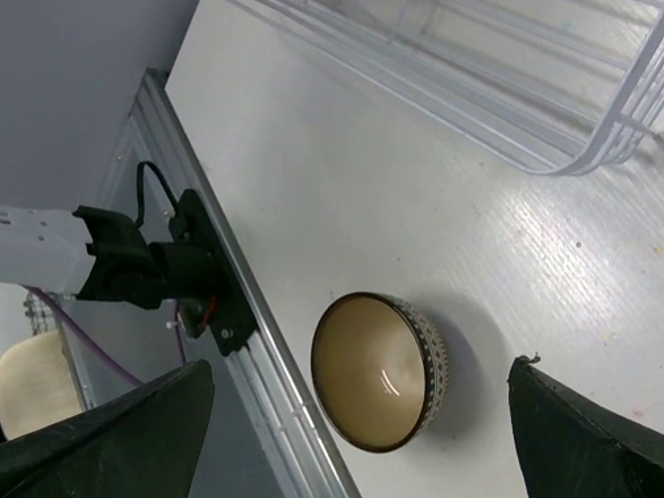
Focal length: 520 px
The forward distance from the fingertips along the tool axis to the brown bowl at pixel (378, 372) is 0.15 m.
